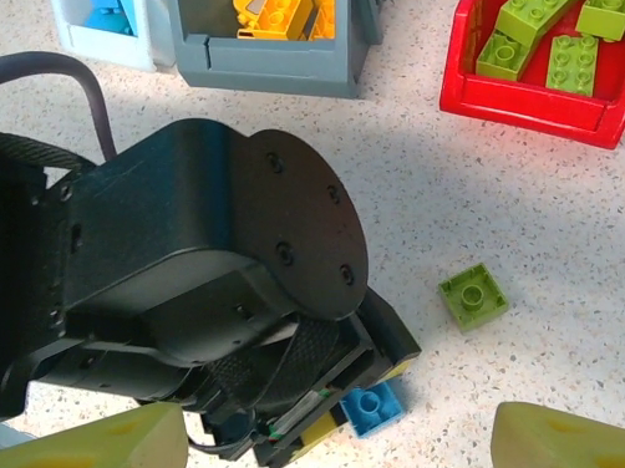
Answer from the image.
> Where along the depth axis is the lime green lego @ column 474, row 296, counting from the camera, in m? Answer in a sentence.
The lime green lego @ column 474, row 296 appears at a camera distance of 0.303 meters.
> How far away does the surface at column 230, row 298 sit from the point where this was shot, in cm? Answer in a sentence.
The distance from the camera to the surface at column 230, row 298 is 12.4 centimeters.
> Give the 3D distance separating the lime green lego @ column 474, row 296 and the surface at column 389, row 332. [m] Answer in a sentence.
As the crow flies, the lime green lego @ column 474, row 296 to the surface at column 389, row 332 is 0.087 meters.
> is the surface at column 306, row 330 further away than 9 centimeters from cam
Yes.
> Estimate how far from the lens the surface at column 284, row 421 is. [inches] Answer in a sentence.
The distance from the camera to the surface at column 284, row 421 is 8.9 inches.
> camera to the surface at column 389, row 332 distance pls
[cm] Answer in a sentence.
The surface at column 389, row 332 lies at roughly 24.5 centimeters from the camera.
